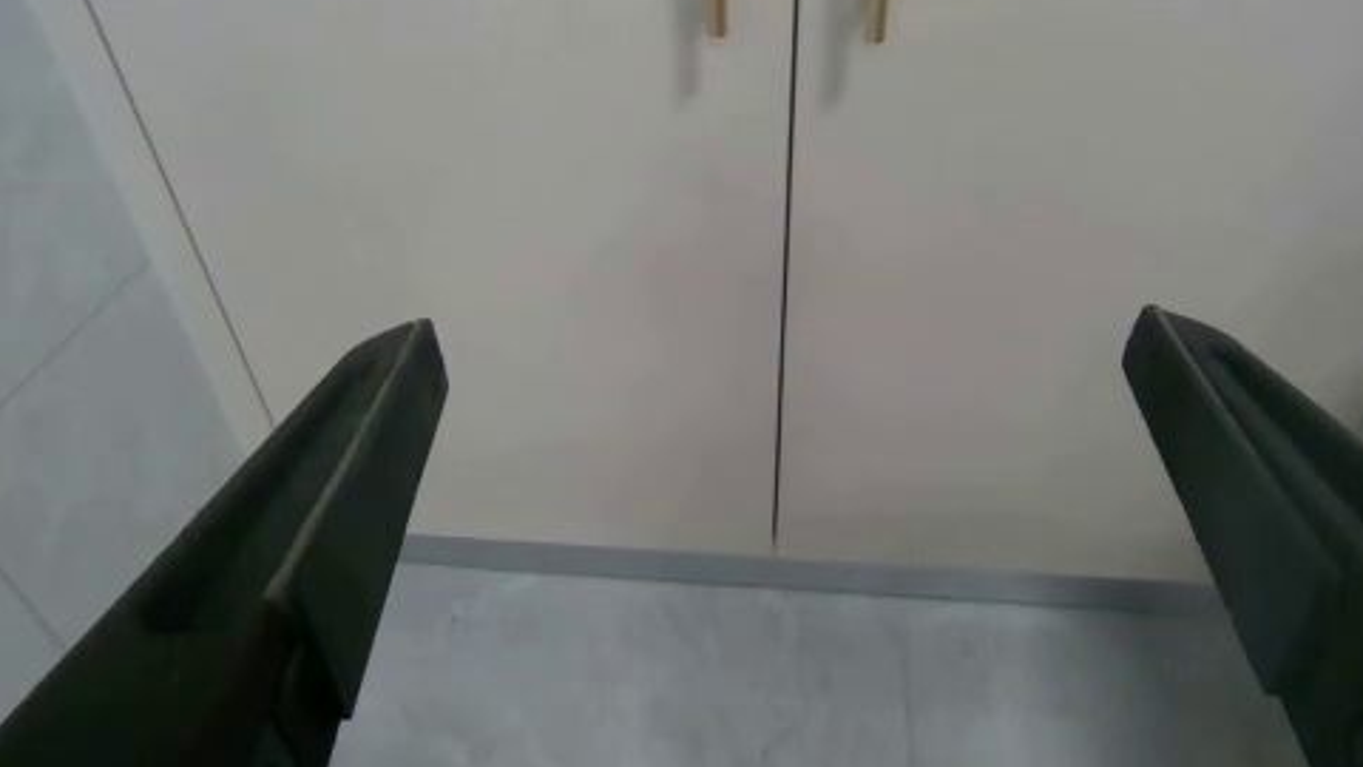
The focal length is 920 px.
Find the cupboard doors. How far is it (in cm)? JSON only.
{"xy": [770, 120], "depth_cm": 51.3}
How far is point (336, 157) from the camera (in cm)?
55.7
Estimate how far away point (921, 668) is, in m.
0.804
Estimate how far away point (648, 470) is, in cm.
71.0
